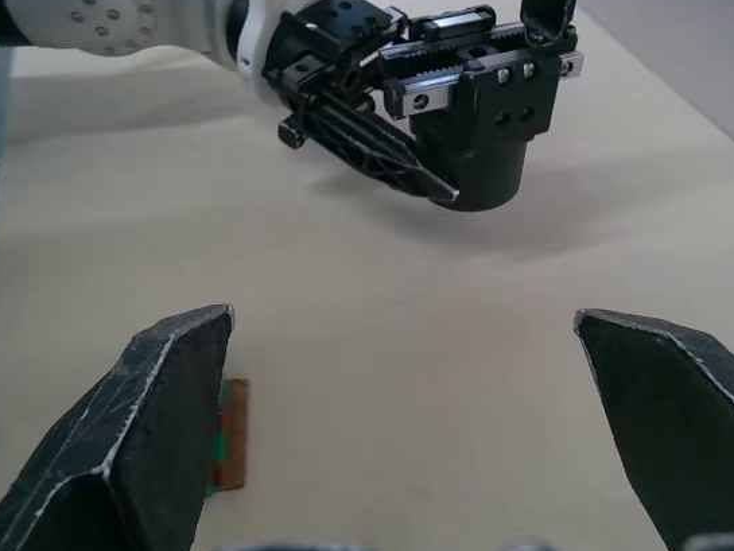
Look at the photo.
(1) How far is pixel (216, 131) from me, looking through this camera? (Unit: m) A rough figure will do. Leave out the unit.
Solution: 0.28
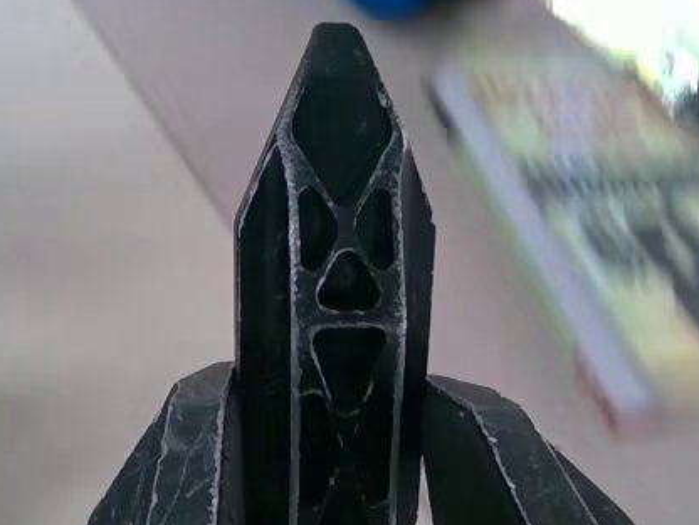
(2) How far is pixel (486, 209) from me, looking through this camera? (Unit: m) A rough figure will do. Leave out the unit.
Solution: 0.35
